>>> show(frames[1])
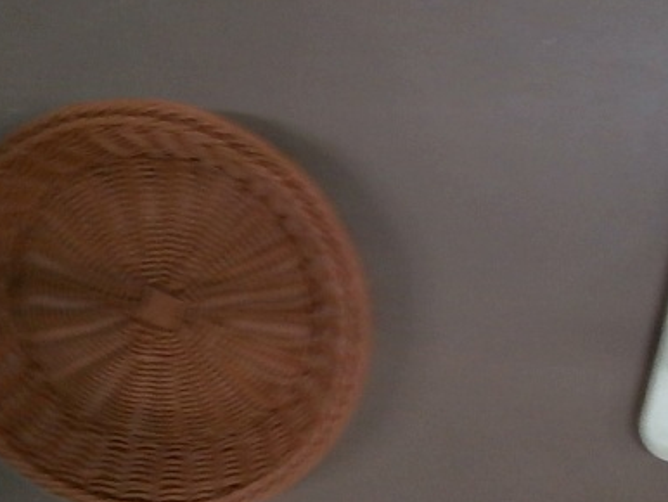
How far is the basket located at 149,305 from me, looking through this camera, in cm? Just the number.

49.6

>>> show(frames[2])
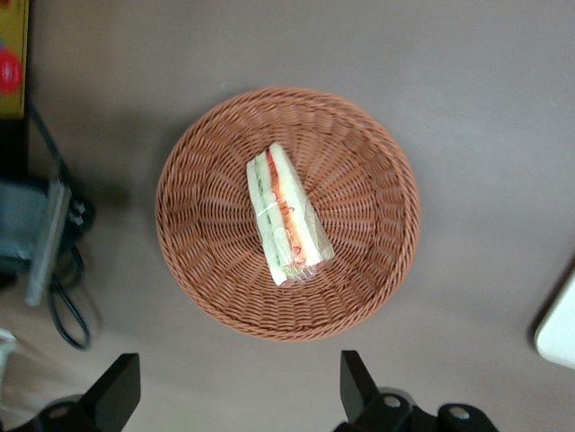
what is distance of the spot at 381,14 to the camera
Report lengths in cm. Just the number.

37.2

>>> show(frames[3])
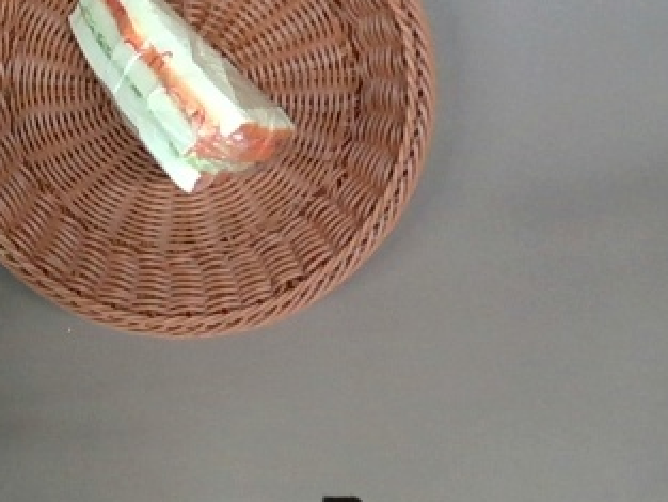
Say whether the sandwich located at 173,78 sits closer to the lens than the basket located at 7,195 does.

yes

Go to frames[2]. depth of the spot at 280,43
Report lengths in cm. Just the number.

38.6

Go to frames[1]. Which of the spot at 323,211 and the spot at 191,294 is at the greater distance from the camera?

spot at 191,294

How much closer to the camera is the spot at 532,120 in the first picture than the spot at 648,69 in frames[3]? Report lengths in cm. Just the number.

9.5

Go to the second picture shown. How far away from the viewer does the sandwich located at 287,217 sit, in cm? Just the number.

34.1

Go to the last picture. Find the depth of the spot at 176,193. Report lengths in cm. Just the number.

52.4

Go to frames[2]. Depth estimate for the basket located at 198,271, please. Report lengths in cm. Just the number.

42.9

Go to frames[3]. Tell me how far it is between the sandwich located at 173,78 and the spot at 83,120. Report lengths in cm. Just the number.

11.4

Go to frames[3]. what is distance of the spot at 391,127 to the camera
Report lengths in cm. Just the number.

50.0

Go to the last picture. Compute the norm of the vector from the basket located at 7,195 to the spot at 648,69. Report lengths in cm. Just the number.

41.0

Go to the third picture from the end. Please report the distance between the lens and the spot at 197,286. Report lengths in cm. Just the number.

48.8

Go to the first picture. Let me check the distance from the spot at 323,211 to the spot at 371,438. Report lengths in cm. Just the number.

19.8

